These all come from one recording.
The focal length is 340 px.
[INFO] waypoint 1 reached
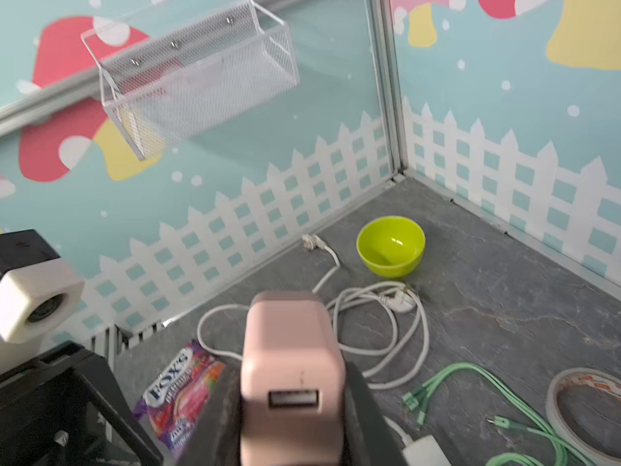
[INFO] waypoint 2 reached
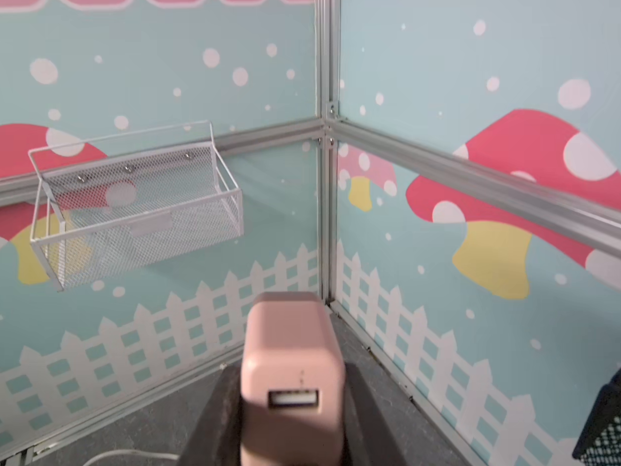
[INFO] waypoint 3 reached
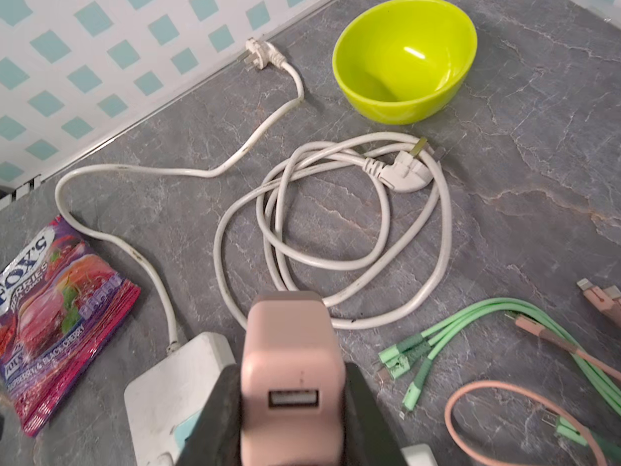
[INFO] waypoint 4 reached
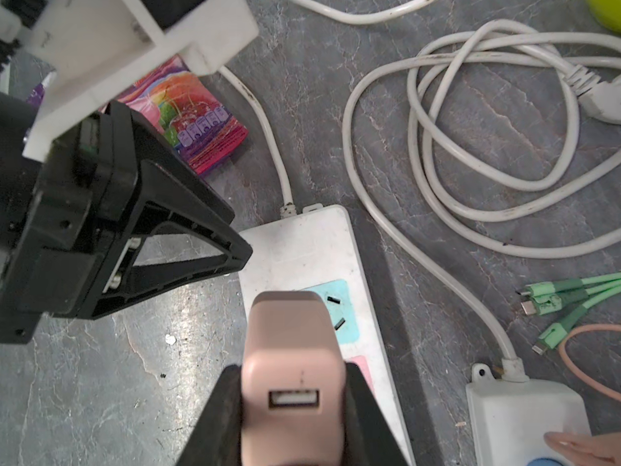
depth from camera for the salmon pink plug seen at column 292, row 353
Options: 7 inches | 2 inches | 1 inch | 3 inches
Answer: 3 inches
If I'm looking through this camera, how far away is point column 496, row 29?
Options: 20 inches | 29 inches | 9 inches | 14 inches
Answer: 9 inches
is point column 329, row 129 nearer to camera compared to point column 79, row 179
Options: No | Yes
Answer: No
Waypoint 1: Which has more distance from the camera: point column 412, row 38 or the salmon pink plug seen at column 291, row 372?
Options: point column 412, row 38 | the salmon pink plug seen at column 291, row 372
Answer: point column 412, row 38
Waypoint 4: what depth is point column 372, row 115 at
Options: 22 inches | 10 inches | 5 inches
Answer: 10 inches
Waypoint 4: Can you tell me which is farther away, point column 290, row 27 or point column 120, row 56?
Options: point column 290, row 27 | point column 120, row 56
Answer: point column 290, row 27
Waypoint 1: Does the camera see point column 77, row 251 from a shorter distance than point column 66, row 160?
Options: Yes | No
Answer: No
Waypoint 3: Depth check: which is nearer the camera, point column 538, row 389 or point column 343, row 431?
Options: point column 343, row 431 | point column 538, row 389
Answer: point column 343, row 431
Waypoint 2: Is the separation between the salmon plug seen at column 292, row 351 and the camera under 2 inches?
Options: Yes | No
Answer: No
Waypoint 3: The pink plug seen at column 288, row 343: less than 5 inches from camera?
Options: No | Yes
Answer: Yes
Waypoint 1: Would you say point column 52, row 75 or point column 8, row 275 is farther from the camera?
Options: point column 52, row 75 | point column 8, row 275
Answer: point column 52, row 75
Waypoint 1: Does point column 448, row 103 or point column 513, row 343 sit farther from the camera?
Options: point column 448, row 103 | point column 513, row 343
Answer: point column 448, row 103
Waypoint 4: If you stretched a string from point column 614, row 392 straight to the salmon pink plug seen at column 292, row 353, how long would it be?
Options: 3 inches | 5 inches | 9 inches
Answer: 9 inches
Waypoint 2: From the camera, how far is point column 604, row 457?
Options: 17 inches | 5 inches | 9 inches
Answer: 9 inches
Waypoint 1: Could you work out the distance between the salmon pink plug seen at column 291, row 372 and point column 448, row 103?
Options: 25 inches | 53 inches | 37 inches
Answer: 25 inches
